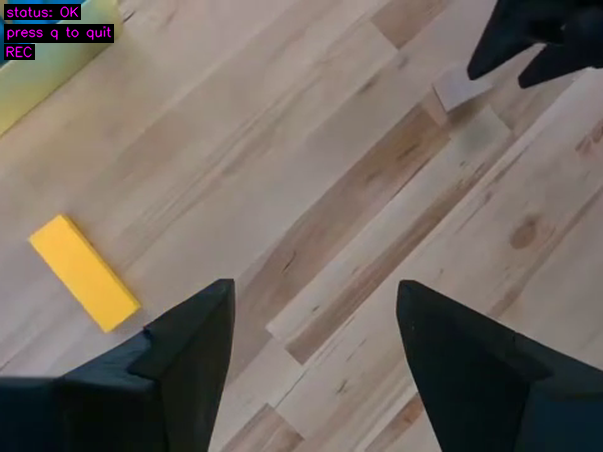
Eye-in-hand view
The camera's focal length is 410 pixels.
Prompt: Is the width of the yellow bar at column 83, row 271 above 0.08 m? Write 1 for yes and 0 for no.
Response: 0

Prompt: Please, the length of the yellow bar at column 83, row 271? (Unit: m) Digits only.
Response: 0.090

